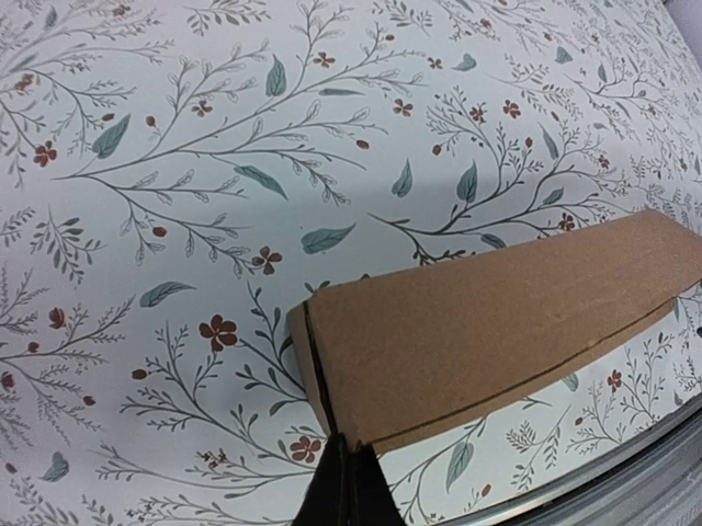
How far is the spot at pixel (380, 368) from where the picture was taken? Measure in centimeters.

9.9 cm.

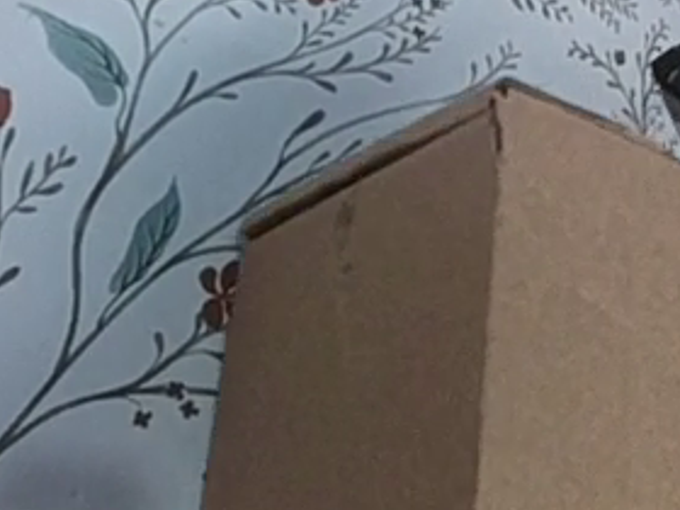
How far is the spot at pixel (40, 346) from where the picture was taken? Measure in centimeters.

16.3 cm.

